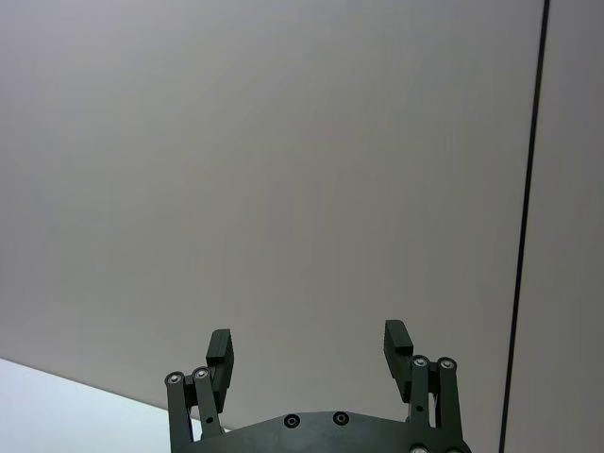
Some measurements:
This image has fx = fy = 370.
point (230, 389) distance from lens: 46.0 centimetres
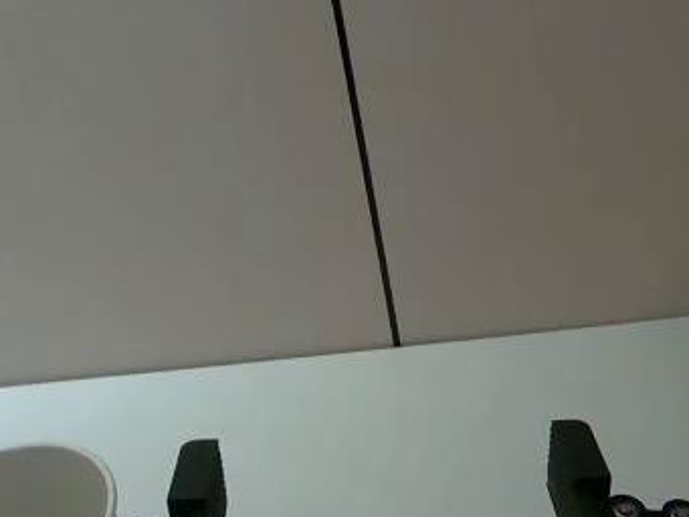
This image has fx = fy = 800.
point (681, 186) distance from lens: 42.8 centimetres
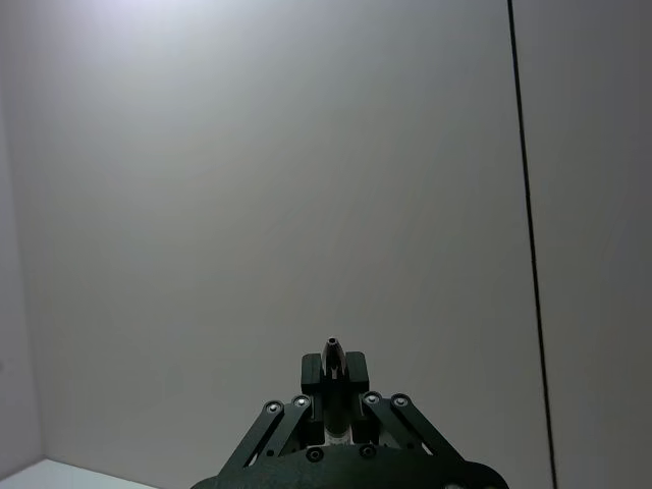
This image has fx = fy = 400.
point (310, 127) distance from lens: 52.8 centimetres
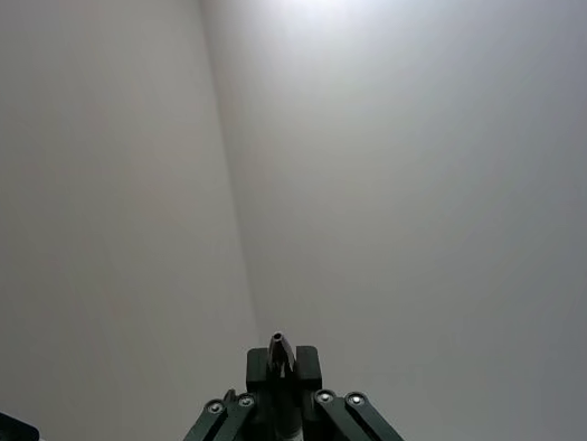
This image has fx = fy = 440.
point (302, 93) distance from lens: 79.0 centimetres
